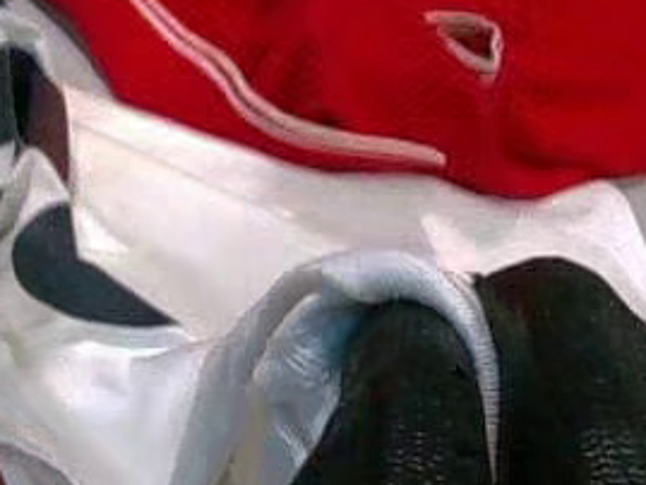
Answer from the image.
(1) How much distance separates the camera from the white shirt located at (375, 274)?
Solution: 9.0 cm
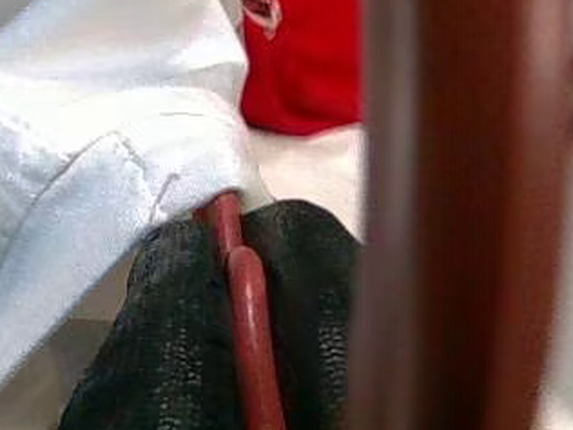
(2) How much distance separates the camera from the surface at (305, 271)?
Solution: 7.1 cm
